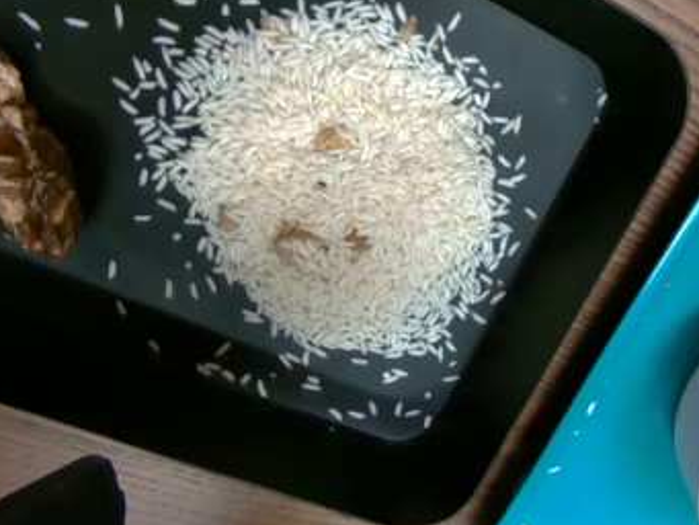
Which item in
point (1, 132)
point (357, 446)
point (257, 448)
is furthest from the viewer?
point (357, 446)

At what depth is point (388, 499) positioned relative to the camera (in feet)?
0.793

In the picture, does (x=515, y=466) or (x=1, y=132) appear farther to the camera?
(x=515, y=466)

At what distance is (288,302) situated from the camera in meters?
0.246

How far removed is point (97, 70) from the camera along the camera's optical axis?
22.3 centimetres

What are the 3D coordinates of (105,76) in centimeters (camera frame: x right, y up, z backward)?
(-7.6, 5.9, -22.3)

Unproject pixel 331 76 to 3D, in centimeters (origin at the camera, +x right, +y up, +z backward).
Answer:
(-0.5, 6.0, -21.9)

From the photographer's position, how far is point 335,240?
23.1 centimetres

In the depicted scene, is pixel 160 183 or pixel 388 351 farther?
pixel 388 351

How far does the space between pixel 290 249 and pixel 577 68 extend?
0.118 m

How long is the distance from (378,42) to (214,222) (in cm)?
8.3

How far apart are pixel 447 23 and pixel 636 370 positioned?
0.155 m

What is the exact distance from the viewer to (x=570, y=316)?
0.213 m

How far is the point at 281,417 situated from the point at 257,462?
0.029 meters

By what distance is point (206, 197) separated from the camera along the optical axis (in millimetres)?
234

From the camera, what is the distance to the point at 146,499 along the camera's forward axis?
272 millimetres

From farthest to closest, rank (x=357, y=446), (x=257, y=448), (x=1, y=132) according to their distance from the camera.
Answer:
(x=357, y=446)
(x=257, y=448)
(x=1, y=132)

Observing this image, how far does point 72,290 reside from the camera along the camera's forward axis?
245 mm

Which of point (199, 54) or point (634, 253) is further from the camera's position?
point (634, 253)

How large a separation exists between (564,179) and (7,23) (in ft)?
0.618

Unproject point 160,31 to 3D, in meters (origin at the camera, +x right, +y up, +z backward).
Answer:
(-0.058, 0.073, -0.219)

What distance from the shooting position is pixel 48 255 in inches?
8.66

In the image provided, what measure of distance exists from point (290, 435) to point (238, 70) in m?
0.131
